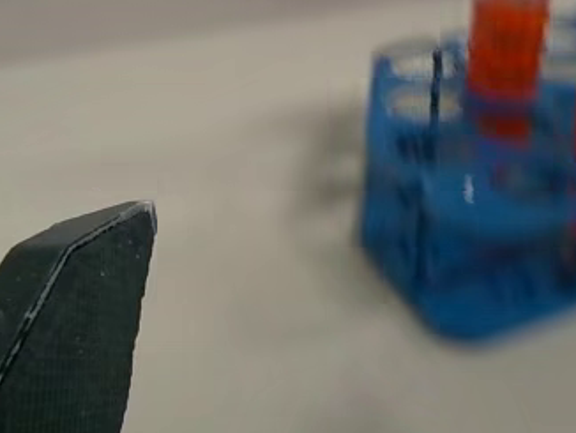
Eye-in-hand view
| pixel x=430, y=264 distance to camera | 22.3 cm |
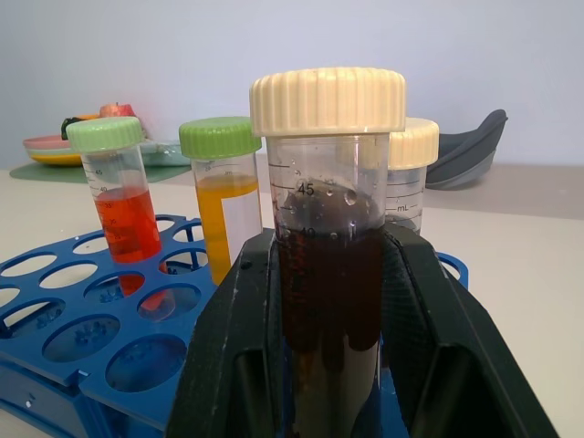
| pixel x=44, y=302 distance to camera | 16.6 cm |
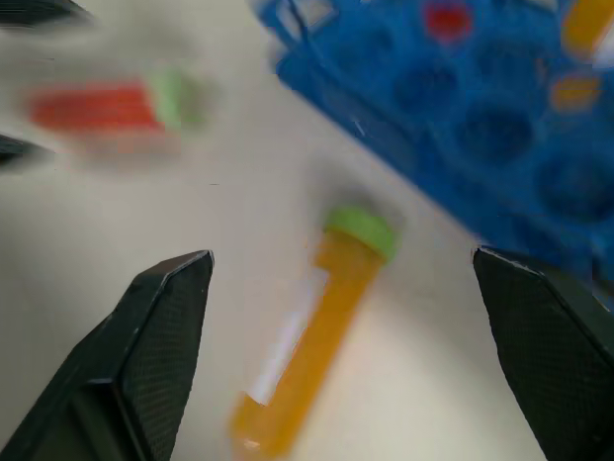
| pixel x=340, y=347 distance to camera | 16.2 cm |
